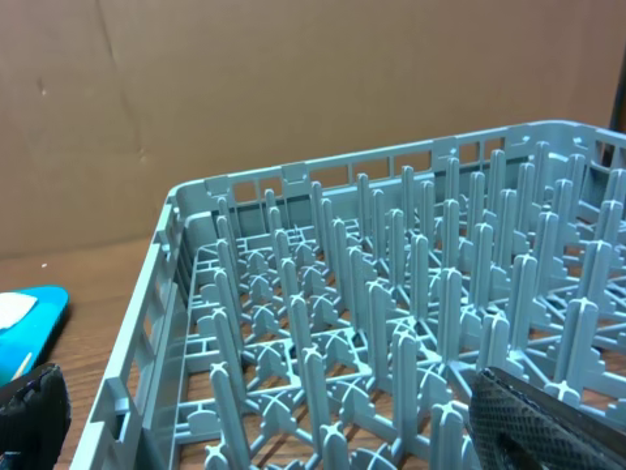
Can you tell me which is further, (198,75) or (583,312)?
(198,75)

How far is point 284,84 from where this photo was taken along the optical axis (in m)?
0.564

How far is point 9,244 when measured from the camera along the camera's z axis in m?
0.591

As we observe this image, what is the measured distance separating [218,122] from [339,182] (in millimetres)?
184

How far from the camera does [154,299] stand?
12.35 inches

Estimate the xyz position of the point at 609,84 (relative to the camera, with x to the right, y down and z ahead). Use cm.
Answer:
(42.2, -21.6, 64.9)

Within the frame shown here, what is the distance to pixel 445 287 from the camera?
316 mm

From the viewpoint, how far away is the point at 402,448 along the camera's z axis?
273 millimetres

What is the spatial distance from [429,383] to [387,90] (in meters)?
0.435

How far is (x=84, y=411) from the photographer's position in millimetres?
326

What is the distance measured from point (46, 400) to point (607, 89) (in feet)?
2.567

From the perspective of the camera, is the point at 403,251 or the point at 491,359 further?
the point at 403,251

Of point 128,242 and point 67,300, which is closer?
point 67,300

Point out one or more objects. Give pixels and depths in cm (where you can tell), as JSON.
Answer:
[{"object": "rack", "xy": [415, 325]}, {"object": "brown cardboard wall", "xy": [180, 118], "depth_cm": 55.7}, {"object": "teal tray", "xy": [30, 324], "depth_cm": 42.8}]

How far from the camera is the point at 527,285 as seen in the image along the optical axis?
0.317m

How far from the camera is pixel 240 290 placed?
44.3cm

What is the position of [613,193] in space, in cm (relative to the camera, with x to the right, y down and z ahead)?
(29.3, -4.0, 44.7)

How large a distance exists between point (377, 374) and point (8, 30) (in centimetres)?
56.8
